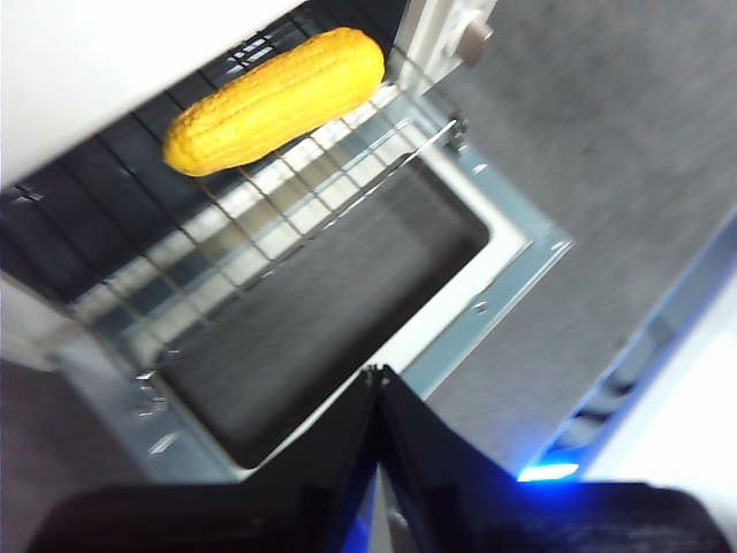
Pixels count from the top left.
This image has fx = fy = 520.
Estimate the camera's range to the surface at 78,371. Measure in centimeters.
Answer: about 32.7cm
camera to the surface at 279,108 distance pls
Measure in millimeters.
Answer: about 289mm
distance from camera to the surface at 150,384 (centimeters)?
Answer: about 33.2cm
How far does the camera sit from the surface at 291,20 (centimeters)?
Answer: about 40.0cm
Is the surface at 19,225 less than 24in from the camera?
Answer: yep
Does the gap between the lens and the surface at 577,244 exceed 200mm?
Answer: yep
